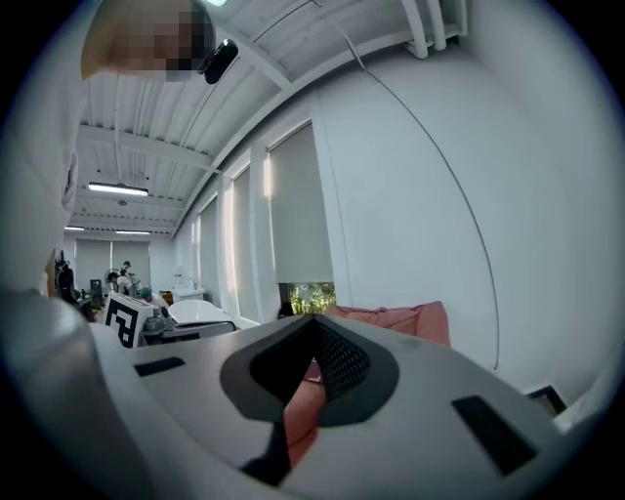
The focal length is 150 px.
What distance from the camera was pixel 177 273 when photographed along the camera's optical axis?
3.294 metres

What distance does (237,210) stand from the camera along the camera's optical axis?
2.046 meters

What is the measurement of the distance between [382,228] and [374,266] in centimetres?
21.5

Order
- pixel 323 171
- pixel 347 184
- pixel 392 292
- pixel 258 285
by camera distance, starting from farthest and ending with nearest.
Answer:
pixel 258 285
pixel 323 171
pixel 347 184
pixel 392 292

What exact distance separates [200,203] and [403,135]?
388.1 cm

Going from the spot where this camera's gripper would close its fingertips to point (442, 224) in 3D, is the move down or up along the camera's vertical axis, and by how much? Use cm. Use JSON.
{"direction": "up", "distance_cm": 15.5}

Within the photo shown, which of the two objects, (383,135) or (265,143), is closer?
(383,135)

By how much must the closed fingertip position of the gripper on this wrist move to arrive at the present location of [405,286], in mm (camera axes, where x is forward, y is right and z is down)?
(573, 485, 165)

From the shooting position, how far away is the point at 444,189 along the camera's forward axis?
0.571 metres

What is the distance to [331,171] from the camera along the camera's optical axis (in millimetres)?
938

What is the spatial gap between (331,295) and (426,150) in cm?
128.4

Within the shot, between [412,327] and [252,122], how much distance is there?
2.319 metres

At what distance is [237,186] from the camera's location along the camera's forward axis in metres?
2.104

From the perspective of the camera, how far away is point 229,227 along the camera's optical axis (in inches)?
83.69

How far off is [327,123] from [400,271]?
3.919 feet

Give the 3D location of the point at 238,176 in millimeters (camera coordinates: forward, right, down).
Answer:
(2125, -1222, -1118)

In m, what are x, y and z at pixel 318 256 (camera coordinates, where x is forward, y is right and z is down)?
(1.202, 0.041, 0.094)

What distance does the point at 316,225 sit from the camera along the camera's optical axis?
1.227m

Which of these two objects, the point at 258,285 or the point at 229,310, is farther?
the point at 229,310

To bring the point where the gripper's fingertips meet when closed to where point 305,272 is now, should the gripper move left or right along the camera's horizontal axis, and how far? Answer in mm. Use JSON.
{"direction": "left", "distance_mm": 69}

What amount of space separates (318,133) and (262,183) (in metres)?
0.864

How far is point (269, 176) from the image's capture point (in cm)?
164.3

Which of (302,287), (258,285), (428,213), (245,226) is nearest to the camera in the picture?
(428,213)

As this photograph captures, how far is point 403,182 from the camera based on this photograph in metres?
0.693

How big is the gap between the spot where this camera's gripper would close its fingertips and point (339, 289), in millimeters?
818

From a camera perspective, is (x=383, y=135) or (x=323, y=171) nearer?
(x=383, y=135)

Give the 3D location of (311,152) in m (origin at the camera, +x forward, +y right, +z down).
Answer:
(1.294, -0.027, -0.893)
